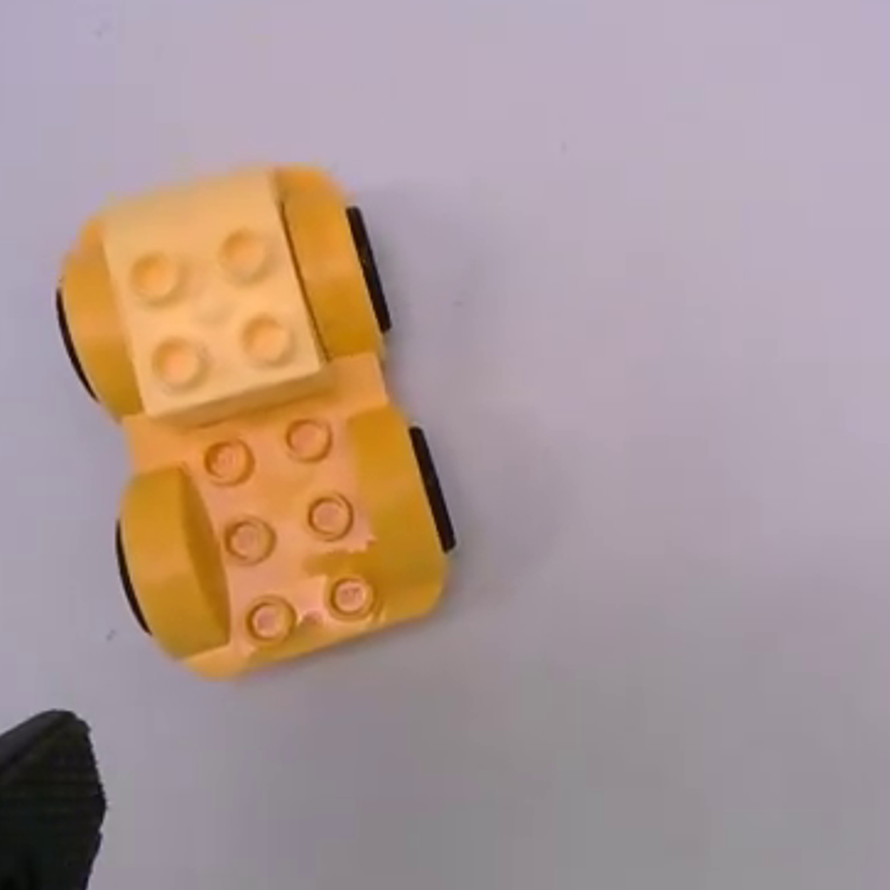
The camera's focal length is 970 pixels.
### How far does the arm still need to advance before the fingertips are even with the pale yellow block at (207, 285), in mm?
Close to 94 millimeters.

